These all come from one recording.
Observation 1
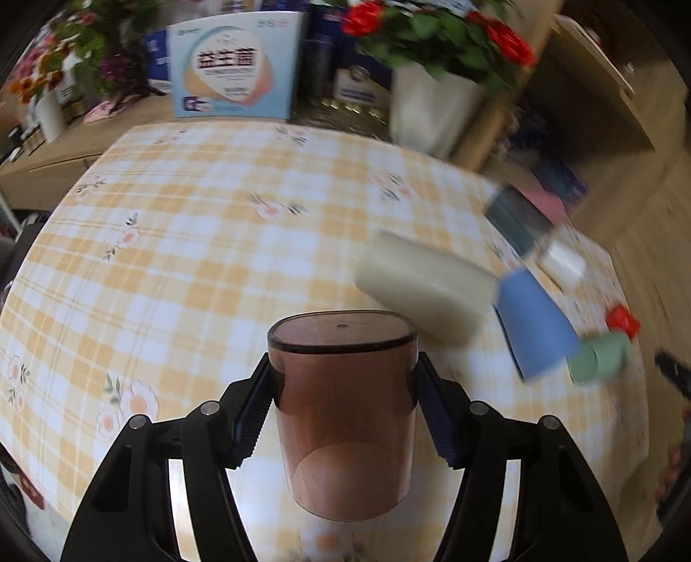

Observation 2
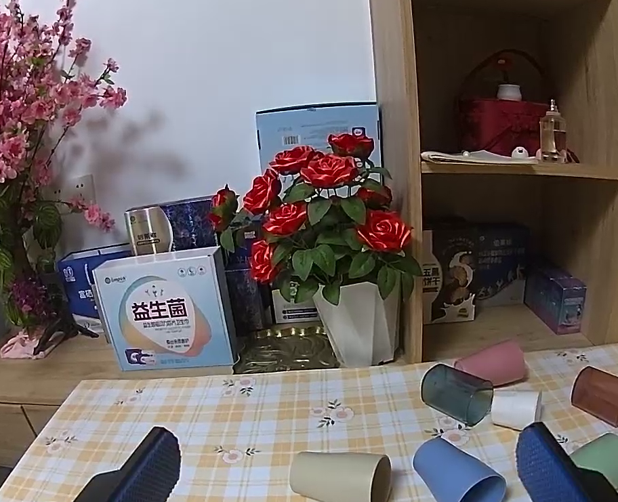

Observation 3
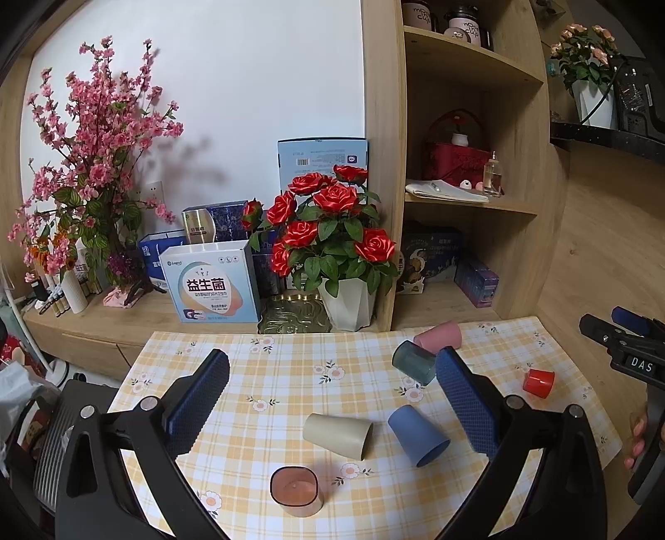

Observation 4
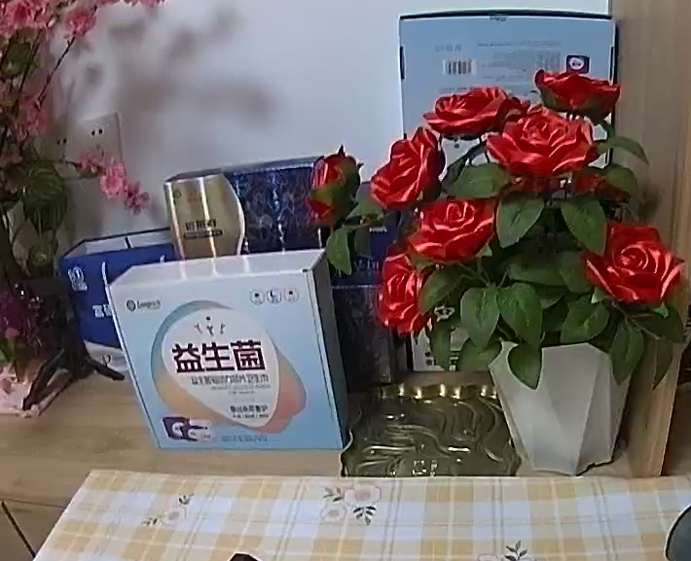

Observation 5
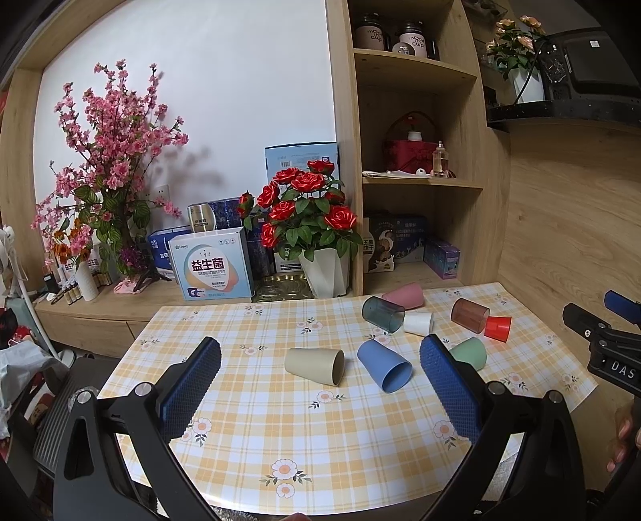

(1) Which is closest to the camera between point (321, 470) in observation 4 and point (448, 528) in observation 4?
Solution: point (448, 528) in observation 4
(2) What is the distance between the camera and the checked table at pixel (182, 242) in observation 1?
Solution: 22.5 cm
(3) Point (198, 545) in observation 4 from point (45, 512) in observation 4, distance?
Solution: 33.3 cm
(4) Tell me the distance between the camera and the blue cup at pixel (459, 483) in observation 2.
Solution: 35.3 cm
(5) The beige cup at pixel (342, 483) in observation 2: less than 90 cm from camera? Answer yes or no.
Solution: yes
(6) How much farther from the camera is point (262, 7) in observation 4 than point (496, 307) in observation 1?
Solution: 57.7 cm
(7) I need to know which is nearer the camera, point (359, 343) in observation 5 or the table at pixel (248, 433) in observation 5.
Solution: the table at pixel (248, 433) in observation 5
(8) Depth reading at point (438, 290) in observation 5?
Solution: 74.1 cm
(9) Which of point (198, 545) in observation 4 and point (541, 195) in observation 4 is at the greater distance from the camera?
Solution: point (198, 545) in observation 4
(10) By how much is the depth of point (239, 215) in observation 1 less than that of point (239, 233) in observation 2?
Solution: 53.9 cm
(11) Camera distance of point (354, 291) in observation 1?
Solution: 23.5 cm
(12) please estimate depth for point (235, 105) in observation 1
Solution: 41.1 cm
